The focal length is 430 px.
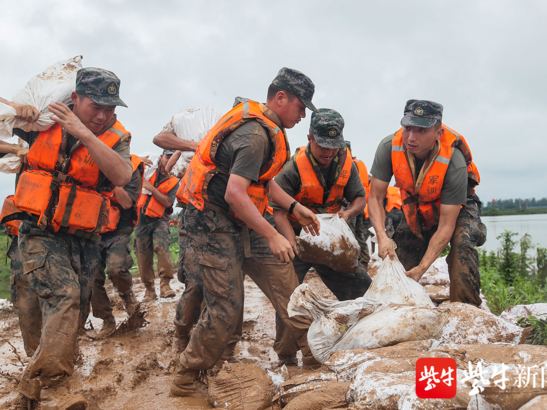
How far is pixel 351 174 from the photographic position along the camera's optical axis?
396cm

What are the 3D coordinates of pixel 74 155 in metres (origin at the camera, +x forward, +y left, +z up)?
(2.87, 1.34, 0.34)

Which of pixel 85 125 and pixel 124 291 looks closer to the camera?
pixel 85 125

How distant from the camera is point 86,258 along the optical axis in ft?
10.3

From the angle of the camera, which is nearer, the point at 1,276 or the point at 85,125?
the point at 85,125

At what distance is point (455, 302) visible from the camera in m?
3.01

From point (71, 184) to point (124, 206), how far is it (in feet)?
7.41

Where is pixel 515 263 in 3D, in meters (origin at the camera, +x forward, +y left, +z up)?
(6.91, -3.83, -0.93)

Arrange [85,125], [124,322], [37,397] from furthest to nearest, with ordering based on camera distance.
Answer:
[124,322] > [85,125] > [37,397]

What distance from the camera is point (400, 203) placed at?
8.33m

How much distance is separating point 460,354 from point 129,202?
4.01 m

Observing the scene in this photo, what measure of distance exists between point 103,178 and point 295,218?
1443mm

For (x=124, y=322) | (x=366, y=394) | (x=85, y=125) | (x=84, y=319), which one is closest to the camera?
(x=366, y=394)

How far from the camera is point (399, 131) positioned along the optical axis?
145 inches

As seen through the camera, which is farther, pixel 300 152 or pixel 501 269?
pixel 501 269

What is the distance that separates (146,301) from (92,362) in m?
2.45

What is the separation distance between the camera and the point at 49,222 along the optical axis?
2775 millimetres

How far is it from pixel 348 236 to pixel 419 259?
0.89 metres

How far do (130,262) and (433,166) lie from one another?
3.53 metres

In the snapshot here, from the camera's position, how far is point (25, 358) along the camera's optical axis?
3.79 m

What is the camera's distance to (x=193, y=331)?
9.35ft

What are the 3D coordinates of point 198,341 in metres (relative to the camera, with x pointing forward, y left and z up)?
(2.80, 0.49, -0.89)

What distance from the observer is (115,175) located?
280 centimetres
